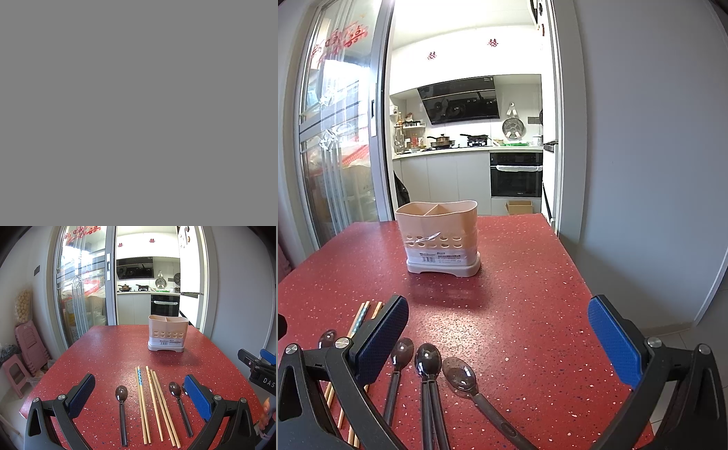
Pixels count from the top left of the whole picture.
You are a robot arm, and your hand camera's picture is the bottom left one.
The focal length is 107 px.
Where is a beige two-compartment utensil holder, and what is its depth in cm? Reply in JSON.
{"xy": [167, 333], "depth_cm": 39.0}
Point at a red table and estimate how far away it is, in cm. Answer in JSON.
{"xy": [110, 357], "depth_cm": 39.6}
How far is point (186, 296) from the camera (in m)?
1.036
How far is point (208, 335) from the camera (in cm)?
61.3
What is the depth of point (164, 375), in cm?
30.7
